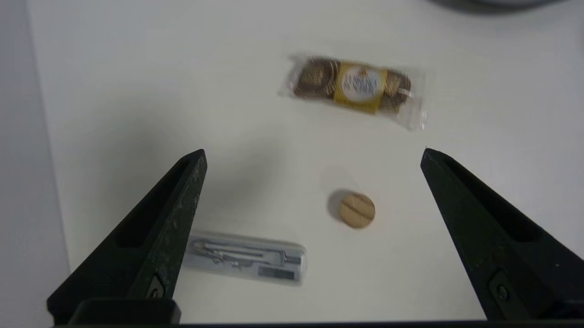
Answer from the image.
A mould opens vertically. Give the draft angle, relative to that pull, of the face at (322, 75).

72 deg

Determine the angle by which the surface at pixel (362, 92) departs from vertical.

56 deg

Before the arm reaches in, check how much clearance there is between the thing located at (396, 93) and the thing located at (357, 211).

8 centimeters

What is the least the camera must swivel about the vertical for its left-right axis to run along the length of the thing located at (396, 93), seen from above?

9 deg

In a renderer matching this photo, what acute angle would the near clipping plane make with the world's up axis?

81 deg

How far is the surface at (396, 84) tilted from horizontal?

21 deg

